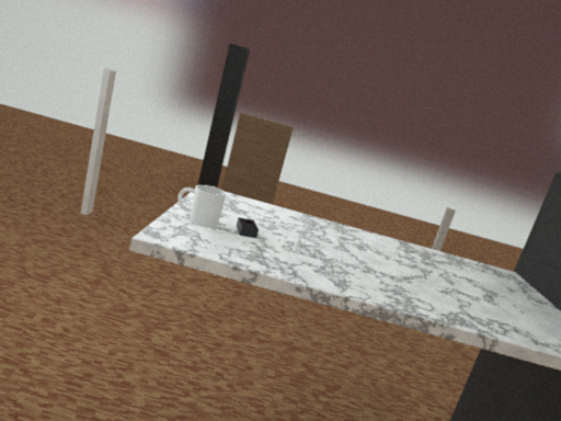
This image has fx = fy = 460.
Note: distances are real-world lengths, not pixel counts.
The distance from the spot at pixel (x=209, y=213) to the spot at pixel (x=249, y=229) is 10 centimeters.
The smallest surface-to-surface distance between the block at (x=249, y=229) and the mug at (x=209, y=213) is 5 centimeters.
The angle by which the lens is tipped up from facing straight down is 76°.
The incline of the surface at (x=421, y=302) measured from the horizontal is 0°.
